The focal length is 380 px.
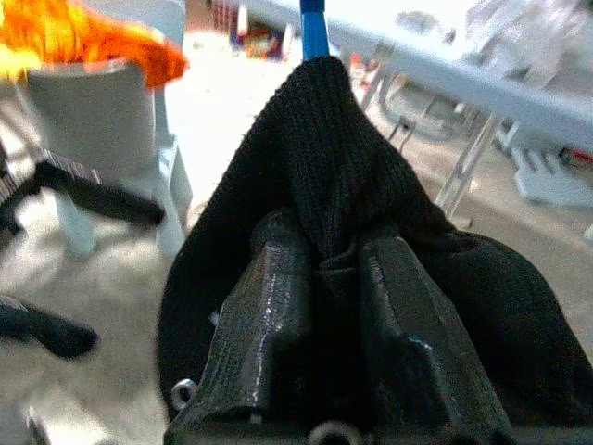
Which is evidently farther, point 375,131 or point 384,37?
point 384,37

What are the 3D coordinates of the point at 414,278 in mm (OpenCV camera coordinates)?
(22, 11, 70)

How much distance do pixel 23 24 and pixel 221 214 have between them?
87.1 cm

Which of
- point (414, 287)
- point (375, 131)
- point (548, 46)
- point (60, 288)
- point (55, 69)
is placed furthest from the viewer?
point (60, 288)

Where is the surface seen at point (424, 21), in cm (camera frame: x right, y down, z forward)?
(22.0, -33.6, 64.2)

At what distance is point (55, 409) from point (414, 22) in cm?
106.1

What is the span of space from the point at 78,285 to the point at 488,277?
114.0 cm

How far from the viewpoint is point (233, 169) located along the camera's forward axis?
95 millimetres

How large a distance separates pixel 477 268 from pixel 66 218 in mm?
1106

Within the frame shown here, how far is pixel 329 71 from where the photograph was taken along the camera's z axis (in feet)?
0.264

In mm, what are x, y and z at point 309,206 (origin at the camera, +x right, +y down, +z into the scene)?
(3, -3, 85)

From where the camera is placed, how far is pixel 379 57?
0.600 m

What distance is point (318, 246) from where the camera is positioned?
0.082 metres

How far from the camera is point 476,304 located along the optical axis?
0.310ft

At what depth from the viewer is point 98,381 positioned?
861 mm

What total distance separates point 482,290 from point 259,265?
5.9cm

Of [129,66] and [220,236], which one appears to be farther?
[129,66]

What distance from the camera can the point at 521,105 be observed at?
1.691 feet

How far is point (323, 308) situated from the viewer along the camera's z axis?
0.077 meters

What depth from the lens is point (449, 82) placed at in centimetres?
55.2

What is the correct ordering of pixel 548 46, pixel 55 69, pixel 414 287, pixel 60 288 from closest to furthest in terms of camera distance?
pixel 414 287, pixel 548 46, pixel 55 69, pixel 60 288

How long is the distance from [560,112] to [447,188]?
517 mm

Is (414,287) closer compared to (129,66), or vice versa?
(414,287)
